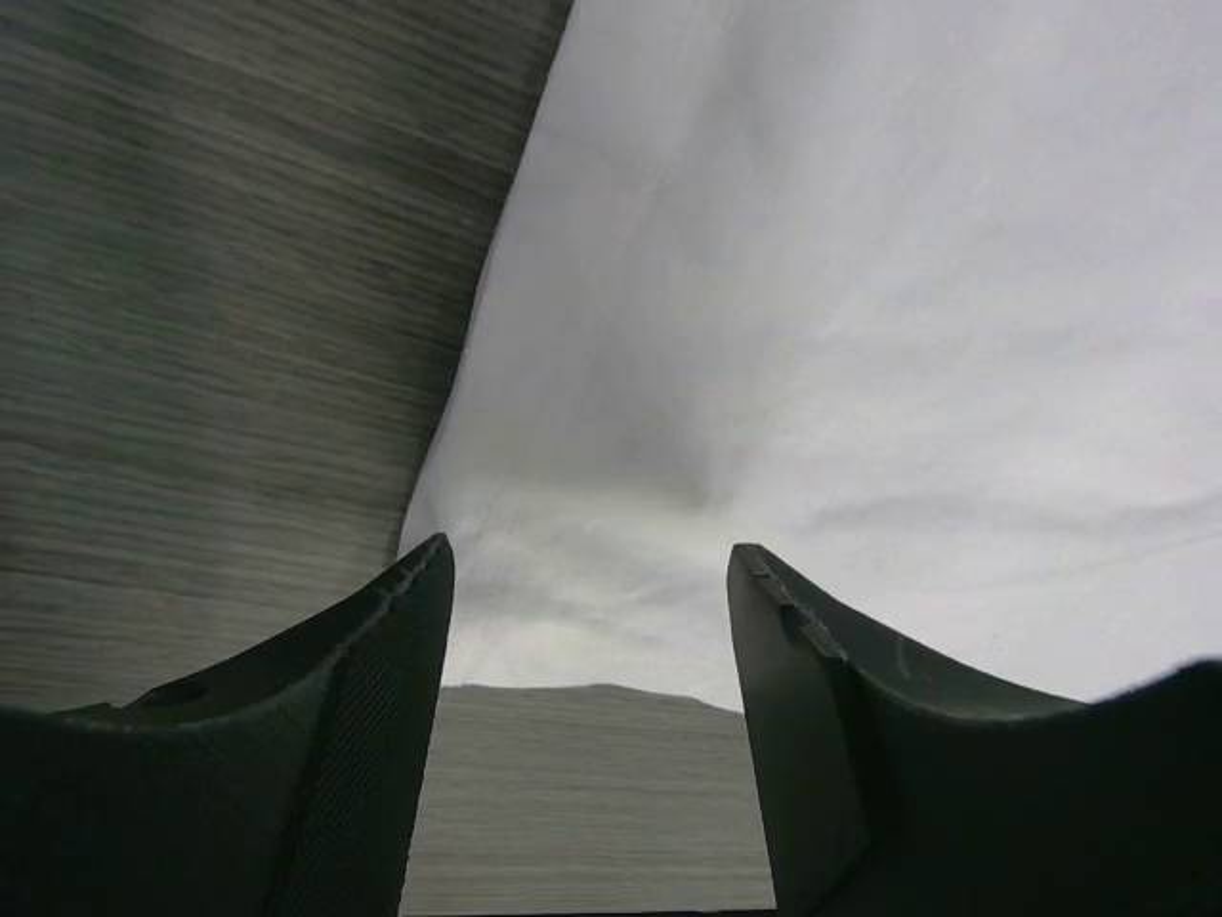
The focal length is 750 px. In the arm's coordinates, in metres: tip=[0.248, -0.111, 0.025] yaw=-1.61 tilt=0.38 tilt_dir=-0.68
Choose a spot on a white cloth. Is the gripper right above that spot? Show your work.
White cloth: at (850, 291)
Going straight down, the gripper lands at: (579, 507)
Offset right in the image ~ 0.054 m
Offset up in the image ~ 0.045 m
Image right, in the arm's axes = (cos(yaw), sin(yaw)) = (cos(-1.61), sin(-1.61)) = (-0.039, -0.999)
Image up, in the arm's axes = (-sin(yaw), cos(yaw)) = (0.999, -0.039)
Move = offset right * image right + offset up * image up = 0.054 * (-0.039, -0.999) + 0.045 * (0.999, -0.039) = (0.043, -0.056) m
Goal = tip + move = (0.248, -0.111) + (0.043, -0.056) = (0.291, -0.167) m
Distance to move = sqrt(0.043**2 + (-0.056)**2) = 0.071 m
Lined up (within 0.02 m)? 0.071 >= 0.02, so no
